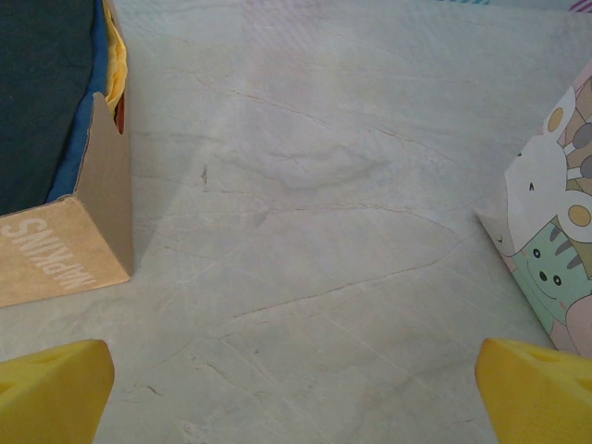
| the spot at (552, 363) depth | 7.5 cm. |
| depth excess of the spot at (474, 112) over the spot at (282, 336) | 10.1 cm. |
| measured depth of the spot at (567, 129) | 12.9 cm. |
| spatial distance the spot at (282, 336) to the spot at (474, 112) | 20.5 cm. |
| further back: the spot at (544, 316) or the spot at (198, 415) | The spot at (544, 316). |
